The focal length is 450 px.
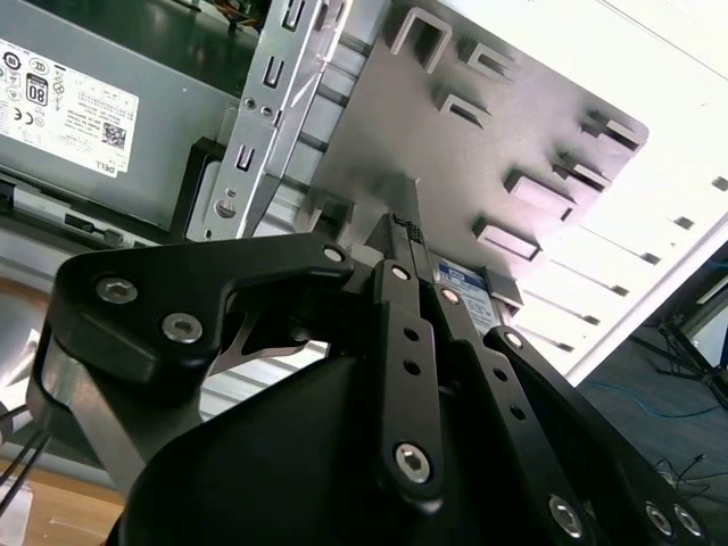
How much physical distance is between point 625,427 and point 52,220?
6.419ft

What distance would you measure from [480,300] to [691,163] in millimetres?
200

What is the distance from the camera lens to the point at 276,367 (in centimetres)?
48.8

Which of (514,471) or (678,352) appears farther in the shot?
(678,352)

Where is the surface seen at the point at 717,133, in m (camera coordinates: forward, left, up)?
(0.343, -0.273, 0.105)

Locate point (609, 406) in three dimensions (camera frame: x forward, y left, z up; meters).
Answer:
(1.623, -0.895, -0.496)

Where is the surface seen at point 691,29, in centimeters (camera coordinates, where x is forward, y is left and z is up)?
(30.6, -22.5, 16.6)

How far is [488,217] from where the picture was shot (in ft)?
1.243

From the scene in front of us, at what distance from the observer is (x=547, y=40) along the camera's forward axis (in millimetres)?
313

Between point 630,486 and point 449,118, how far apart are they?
29.9 cm

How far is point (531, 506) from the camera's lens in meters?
0.065

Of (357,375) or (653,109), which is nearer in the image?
(357,375)

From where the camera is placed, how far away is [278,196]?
0.384 m

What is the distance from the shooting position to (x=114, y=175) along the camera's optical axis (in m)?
0.212

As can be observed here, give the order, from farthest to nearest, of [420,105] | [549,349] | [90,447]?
[549,349] > [420,105] > [90,447]

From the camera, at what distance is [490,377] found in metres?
0.092

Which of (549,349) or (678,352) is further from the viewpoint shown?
(678,352)

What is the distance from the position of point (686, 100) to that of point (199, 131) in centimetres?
34.5

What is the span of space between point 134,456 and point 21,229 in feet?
0.671

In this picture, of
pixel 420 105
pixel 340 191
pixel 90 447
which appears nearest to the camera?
pixel 90 447

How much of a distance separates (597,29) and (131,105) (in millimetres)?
302

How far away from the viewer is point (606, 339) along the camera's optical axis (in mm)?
453

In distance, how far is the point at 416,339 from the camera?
3.78 inches
